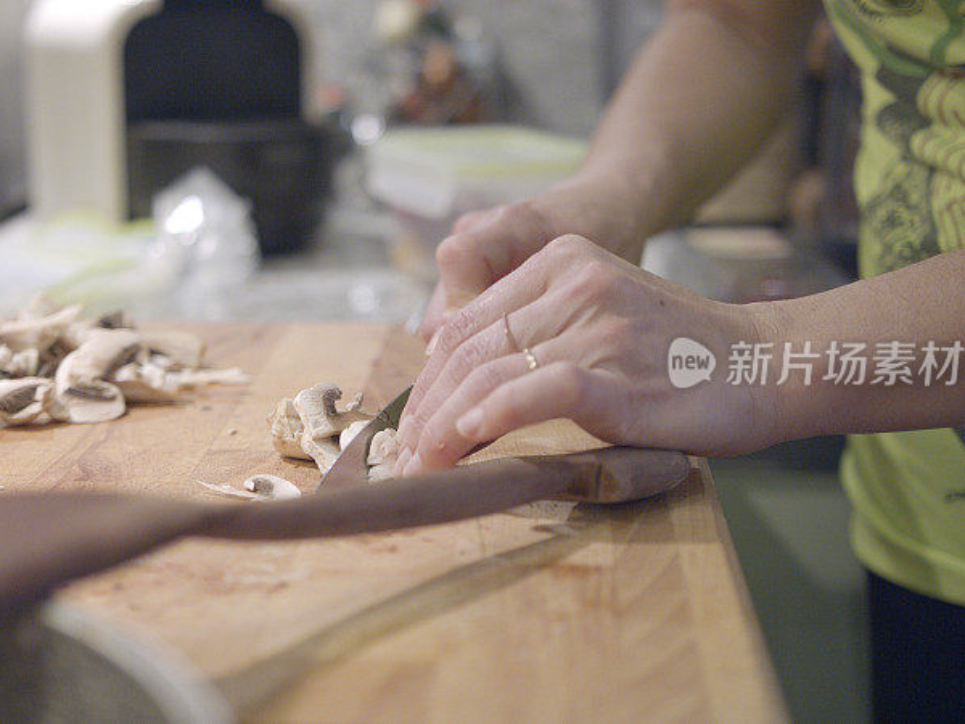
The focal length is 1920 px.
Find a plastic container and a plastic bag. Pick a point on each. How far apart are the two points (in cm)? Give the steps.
Plastic container: at (460, 176), depth: about 142.5 cm
Plastic bag: at (206, 242), depth: about 147.4 cm
Gap in the image plane: about 19.8 cm
Depth gap = 147.4 - 142.5 = 4.9 cm
Straight-line distance = sqrt(gap in the image plane^2 + depth gap^2) = sqrt(19.8^2 + 4.9^2) = 20.4 cm
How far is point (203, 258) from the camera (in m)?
1.482
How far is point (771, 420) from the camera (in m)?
0.890
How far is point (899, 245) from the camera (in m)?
1.065
